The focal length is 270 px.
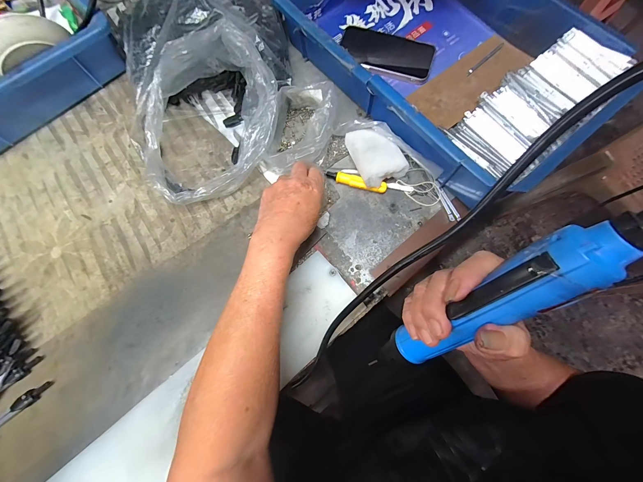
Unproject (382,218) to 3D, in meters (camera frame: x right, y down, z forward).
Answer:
(0.082, -0.031, 0.365)

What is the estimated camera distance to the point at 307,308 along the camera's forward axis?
1.070 ft

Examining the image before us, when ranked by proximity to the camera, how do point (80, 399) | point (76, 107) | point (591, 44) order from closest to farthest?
point (80, 399), point (591, 44), point (76, 107)

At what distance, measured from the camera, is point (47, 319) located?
0.332 meters

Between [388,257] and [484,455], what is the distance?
0.673 ft

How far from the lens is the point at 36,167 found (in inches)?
15.21

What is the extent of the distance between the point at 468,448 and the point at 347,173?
312 mm

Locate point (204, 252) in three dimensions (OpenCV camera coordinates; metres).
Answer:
(-0.154, 0.015, 0.356)

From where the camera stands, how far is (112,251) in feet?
1.168

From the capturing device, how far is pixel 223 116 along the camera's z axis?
1.340 feet

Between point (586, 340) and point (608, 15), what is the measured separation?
124.8cm

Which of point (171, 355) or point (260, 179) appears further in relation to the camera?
point (260, 179)

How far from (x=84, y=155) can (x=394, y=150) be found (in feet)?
1.450

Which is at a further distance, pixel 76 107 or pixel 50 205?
pixel 76 107

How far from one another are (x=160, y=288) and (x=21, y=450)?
0.209 metres

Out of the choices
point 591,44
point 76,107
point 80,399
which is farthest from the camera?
point 76,107

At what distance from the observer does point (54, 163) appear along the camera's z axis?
38.8cm

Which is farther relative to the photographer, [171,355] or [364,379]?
[364,379]

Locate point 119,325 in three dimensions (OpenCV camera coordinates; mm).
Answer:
(-248, 103, 331)

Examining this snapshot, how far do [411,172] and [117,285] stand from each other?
0.417m

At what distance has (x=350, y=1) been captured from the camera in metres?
0.445

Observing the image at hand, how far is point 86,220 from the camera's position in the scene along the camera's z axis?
14.49 inches

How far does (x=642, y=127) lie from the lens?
65.0 centimetres
